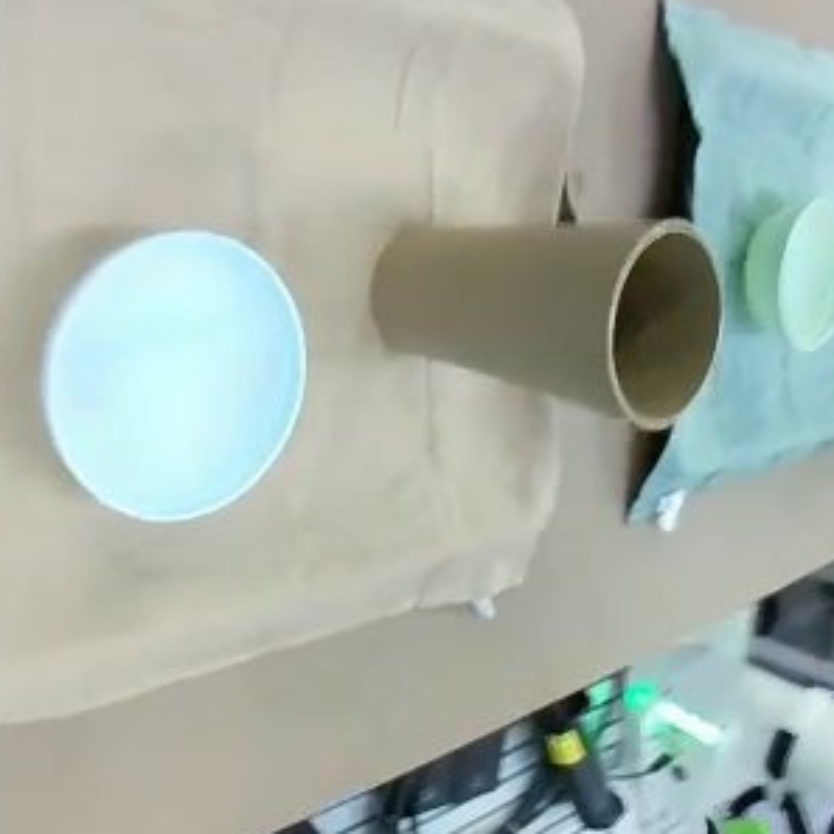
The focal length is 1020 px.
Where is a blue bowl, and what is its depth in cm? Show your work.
Pixel: (172, 377)
Opposite edges: (171, 234), (171, 520)
Apparent size = 520 - 234 = 286 px
Physical size ≈ 11.5 cm
Distance from the camera = focal length * physical size / apparent size = 1020 * 11.5 / 286 = 41.0 cm
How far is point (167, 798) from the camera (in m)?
0.490
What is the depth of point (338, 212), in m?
0.477
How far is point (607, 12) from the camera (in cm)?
58.5
